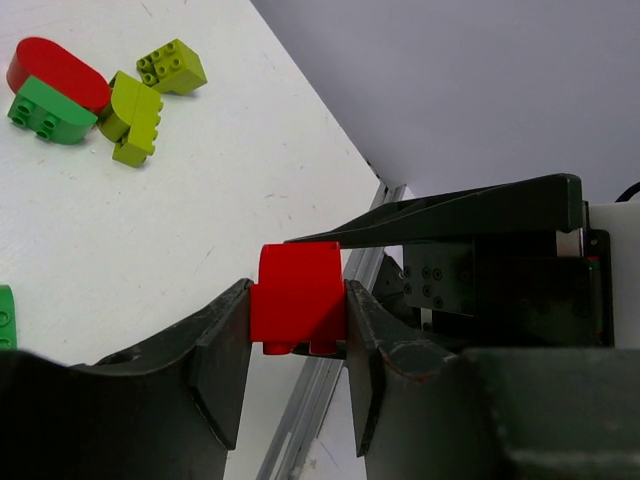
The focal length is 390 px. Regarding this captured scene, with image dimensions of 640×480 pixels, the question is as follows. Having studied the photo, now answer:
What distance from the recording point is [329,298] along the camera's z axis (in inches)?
5.19

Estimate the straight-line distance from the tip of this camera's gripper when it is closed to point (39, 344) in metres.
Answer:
0.21

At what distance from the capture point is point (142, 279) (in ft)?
1.04

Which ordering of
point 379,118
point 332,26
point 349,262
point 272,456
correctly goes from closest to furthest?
point 272,456 → point 349,262 → point 332,26 → point 379,118

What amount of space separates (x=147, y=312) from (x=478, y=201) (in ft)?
0.86

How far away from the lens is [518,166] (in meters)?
0.64

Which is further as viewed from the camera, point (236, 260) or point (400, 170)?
point (400, 170)

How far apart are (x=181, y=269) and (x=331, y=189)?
10.70 inches

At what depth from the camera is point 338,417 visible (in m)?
0.43

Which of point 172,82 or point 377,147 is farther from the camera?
point 377,147

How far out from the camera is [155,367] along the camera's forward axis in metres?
0.07

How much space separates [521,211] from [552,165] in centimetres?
56.4

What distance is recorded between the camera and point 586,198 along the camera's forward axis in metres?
0.63

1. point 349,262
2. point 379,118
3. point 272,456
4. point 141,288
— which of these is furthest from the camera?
point 379,118

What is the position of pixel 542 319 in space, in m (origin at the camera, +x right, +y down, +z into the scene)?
(0.095, 0.031, 0.161)

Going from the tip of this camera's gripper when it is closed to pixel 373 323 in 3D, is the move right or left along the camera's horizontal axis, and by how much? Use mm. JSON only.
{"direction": "right", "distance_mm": 21}

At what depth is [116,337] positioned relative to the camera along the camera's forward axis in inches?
11.39

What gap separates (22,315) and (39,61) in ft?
0.58

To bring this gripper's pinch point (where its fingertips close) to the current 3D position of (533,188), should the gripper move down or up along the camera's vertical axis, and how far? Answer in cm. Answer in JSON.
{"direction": "up", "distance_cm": 3.8}

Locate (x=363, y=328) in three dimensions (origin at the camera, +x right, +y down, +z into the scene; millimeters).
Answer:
(13, 21, 97)

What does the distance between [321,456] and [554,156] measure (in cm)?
55.1

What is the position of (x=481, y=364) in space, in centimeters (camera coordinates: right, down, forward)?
(1.7, 1.2, 3.9)

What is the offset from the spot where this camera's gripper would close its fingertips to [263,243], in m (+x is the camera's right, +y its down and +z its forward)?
(-0.048, -0.017, 0.278)

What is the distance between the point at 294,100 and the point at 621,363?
56.4 cm

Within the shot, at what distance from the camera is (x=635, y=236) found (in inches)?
5.64

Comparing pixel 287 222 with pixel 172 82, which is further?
pixel 287 222

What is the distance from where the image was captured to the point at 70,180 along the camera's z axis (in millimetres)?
299
